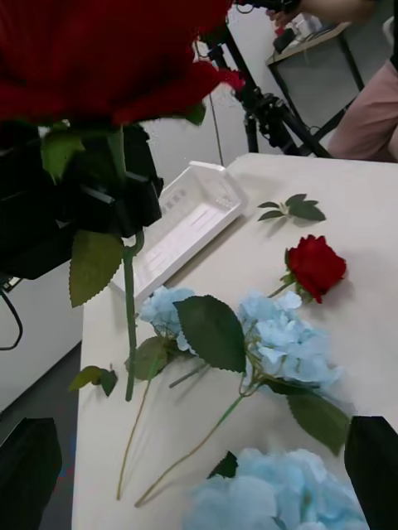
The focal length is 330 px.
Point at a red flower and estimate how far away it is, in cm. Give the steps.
Location: (313, 263)
Edges: (298, 245), (333, 285)
Apparent size = √((333 − 298)² + (285 − 245)²) = 53 px
Physical size ≈ 6.8 cm
Distance from the camera = focal length × physical size ÷ apparent size = 330 × 6.8 ÷ 53 = 42.3 cm
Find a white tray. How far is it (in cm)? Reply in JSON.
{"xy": [192, 210], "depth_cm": 95.9}
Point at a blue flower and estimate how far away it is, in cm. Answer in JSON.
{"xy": [296, 490], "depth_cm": 24.6}
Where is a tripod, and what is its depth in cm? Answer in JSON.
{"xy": [271, 117], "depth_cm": 110.3}
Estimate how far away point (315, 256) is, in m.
0.413
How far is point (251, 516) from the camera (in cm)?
21.1
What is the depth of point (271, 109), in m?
1.100
